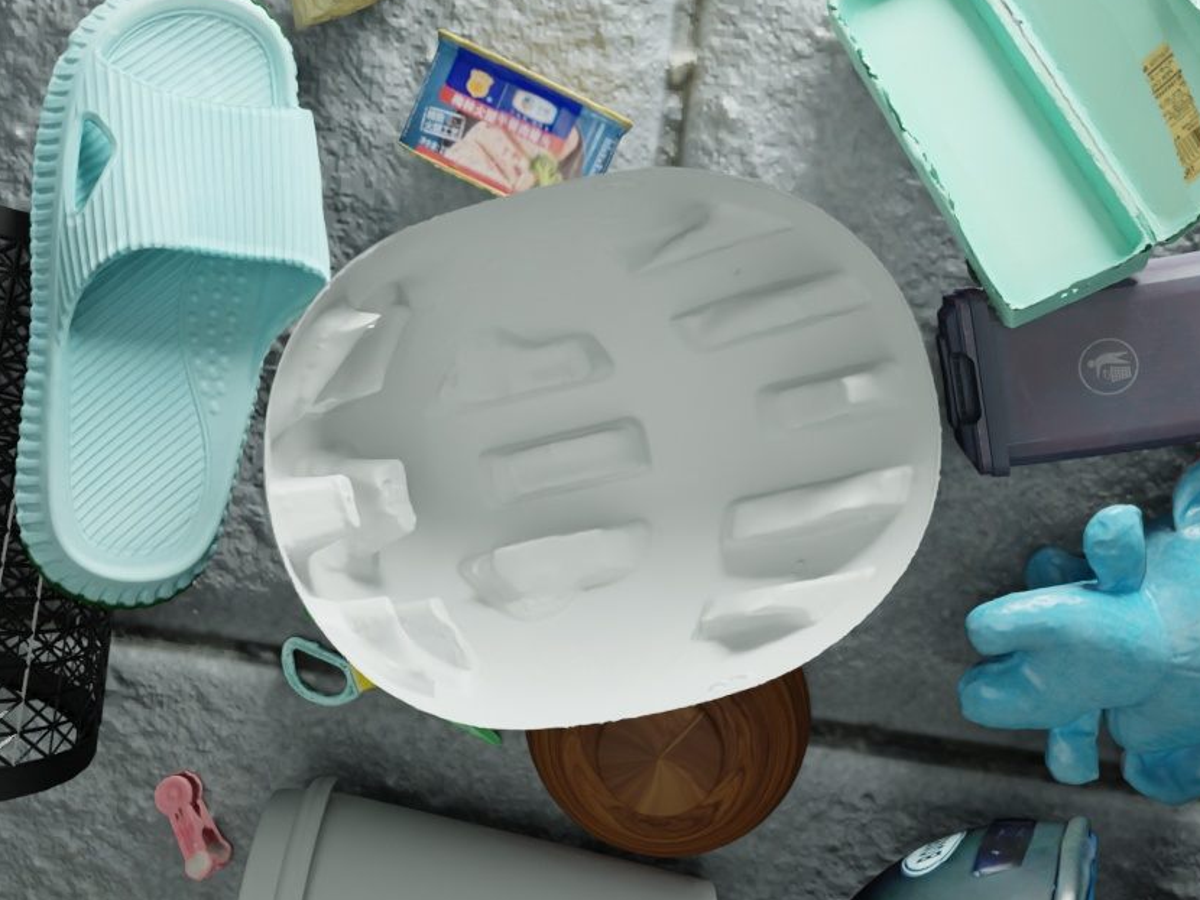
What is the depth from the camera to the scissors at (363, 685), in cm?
69.2
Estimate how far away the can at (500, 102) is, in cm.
63.1
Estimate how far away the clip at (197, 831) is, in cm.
70.2
